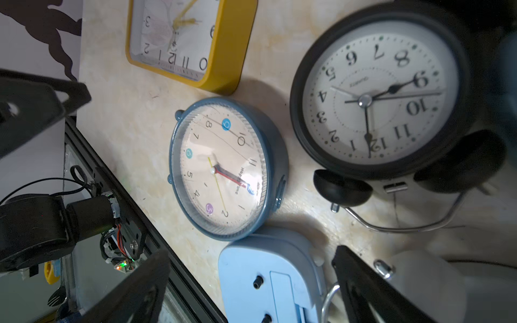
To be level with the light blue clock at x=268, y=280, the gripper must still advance 2.5 cm.
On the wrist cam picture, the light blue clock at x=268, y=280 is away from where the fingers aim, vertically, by 6.0 cm down.
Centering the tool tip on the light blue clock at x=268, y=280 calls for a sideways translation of 1.3 cm to the right.
